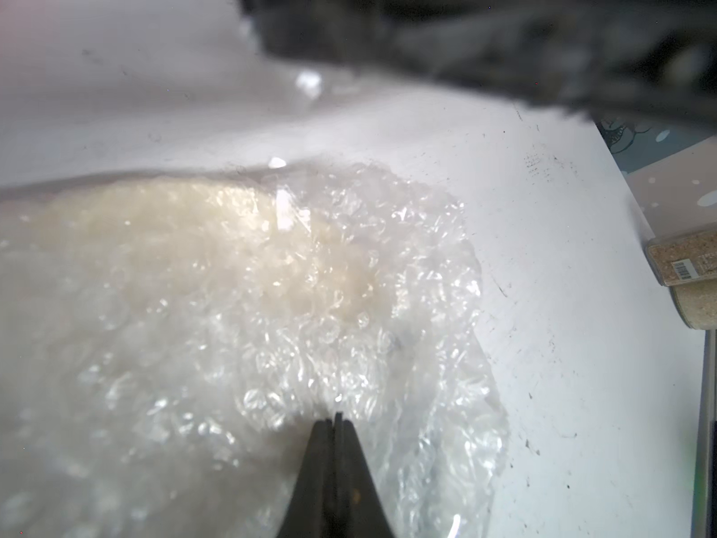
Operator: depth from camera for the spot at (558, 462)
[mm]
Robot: The camera is 181 millimeters from the spot at (558, 462).
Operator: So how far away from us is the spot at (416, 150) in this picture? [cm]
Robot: I'd estimate 17.6 centimeters.
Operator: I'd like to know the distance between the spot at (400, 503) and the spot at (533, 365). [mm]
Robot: It comes to 121 millimeters.
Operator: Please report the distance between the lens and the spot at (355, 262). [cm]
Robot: Roughly 12.1 centimeters.
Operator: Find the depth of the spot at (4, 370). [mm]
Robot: About 63 millimeters.
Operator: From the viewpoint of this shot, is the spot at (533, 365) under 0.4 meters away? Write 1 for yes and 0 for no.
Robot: 1
